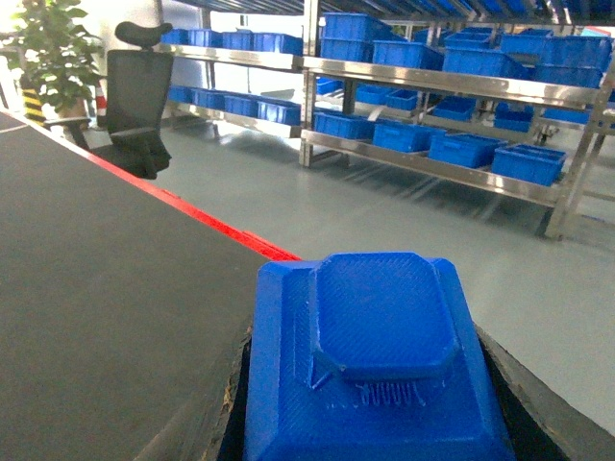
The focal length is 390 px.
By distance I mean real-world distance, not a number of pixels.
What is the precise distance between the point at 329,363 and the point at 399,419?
1.5 centimetres

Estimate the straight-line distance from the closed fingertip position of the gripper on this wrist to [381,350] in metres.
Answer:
0.036

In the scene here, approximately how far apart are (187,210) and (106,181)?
0.262m

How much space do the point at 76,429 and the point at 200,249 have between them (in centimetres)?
32.7

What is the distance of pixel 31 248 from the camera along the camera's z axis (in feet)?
1.978

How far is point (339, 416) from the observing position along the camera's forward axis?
6.3cm

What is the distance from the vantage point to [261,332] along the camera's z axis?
0.248 feet

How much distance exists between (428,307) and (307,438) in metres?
0.031

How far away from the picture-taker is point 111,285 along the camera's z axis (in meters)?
0.527

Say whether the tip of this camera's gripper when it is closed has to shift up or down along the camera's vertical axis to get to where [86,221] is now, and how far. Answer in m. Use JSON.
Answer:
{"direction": "up", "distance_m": 0.058}

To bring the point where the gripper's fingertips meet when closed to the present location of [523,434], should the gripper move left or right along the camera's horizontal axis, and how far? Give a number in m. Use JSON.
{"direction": "right", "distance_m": 0.025}

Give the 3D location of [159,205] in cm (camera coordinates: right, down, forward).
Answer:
(-31.3, -7.1, 76.8)

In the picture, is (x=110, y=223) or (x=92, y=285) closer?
(x=92, y=285)

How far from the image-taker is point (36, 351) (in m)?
0.413

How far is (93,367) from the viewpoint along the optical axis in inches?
15.64

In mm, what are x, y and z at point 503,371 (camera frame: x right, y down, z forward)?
(35, 25, 73)

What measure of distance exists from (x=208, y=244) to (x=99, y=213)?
25.1cm

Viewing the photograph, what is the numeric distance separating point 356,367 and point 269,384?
0.016 meters

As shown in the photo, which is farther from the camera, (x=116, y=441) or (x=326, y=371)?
(x=116, y=441)

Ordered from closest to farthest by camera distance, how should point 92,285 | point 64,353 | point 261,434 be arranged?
1. point 261,434
2. point 64,353
3. point 92,285

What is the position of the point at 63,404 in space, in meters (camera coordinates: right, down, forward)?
(-0.233, 0.151, 0.356)

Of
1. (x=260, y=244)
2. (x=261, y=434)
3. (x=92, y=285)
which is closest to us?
(x=261, y=434)

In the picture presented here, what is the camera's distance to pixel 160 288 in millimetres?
526

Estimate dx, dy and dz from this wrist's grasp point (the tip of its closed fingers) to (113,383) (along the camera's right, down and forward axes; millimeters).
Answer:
(-209, 119, 281)

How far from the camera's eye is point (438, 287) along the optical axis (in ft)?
0.247

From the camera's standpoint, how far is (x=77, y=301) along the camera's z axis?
492mm

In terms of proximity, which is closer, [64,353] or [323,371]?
[323,371]
